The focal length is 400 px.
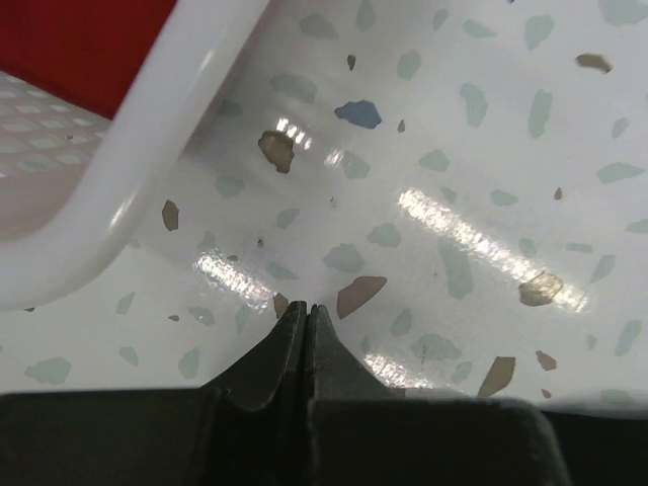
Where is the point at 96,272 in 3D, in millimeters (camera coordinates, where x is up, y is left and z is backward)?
(-5, 47, -79)

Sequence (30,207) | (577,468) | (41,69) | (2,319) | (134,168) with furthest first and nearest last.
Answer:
(2,319)
(577,468)
(41,69)
(30,207)
(134,168)

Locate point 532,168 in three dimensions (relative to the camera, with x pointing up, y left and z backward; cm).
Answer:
(3.3, -8.6, -16.7)

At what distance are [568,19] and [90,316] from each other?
25.1 centimetres

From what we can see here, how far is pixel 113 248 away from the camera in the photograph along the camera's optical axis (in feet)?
0.254

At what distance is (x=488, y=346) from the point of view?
178 mm

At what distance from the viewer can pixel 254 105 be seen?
0.566 ft

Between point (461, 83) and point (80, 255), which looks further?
point (461, 83)

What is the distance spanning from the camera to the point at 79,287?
0.080 meters

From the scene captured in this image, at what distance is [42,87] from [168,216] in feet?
0.223

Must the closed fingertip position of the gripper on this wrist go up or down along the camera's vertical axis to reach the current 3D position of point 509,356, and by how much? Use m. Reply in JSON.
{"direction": "down", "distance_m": 0.026}

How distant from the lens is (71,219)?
0.245 ft

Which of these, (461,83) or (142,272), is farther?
(142,272)

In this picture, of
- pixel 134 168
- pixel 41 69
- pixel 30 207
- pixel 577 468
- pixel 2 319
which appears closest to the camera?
pixel 134 168

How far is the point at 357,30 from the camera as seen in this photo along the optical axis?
16.5 cm

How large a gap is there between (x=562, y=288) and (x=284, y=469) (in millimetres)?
154

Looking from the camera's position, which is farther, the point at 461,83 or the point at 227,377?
the point at 461,83

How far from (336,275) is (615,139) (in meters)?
0.131

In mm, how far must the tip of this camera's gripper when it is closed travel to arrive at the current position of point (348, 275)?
37

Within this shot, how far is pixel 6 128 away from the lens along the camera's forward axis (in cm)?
12.6

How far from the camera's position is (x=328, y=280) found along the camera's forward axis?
0.180 meters

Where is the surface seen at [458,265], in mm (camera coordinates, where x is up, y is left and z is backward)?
(-9, -56, -175)

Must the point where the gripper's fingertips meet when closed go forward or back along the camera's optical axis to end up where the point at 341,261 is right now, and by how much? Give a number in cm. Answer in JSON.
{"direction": "forward", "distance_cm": 3.0}

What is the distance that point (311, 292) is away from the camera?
0.596 ft

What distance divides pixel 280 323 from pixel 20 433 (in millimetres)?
90

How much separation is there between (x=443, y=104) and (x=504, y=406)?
0.156 meters

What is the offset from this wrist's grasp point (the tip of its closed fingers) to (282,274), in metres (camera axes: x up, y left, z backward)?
(0.011, 0.014, -0.033)
